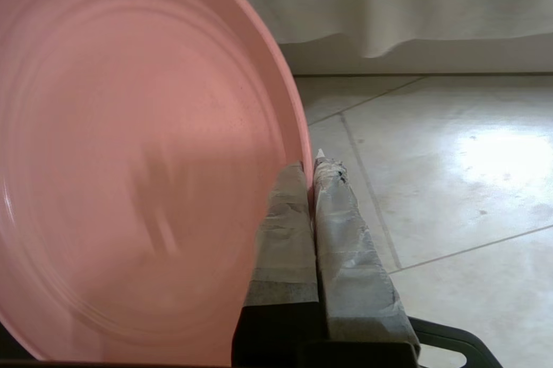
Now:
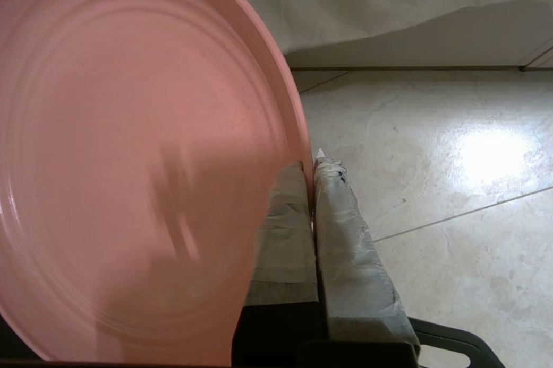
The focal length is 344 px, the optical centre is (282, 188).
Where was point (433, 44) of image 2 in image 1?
[541, 50]
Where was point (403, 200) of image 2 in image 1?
[482, 212]
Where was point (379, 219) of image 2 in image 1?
[456, 232]
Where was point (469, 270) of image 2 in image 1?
out of view
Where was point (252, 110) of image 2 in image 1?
moved
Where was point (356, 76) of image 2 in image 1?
[430, 82]
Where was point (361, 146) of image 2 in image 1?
[436, 155]
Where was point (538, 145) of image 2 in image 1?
out of view
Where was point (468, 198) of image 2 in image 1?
out of view
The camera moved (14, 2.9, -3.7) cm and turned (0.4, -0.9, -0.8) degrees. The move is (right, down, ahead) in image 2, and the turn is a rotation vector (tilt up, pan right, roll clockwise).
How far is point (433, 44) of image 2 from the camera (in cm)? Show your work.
Match in image 1: (541, 50)
Lens distortion: small
Without the rotation = (541, 50) rotated by (-0.4, 0.9, 0.8) degrees = (551, 55)
Disparity in x = 551 - 433 = 118 px
Pixels from centre = 551 - 282 = 269 px
Depth = (focal length * move right - pixels from centre * move ahead) / disparity = (344 * 14 - 269 * (-3.7)) / 118 = (4816 - (-995.3)) / 118 = 5811.3 / 118 = 49.2 cm
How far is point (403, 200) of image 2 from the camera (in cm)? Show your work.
Match in image 1: (482, 212)
Lens distortion: small
Without the rotation = (482, 212) rotated by (-0.4, 0.9, 0.8) degrees = (489, 218)
Disparity in x = 489 - 403 = 86 px
Pixels from centre = 489 - 282 = 207 px
Depth = (focal length * move right - pixels from centre * move ahead) / disparity = (344 * 14 - 207 * (-3.7)) / 86 = (4816 - (-765.9)) / 86 = 5581.9 / 86 = 64.9 cm
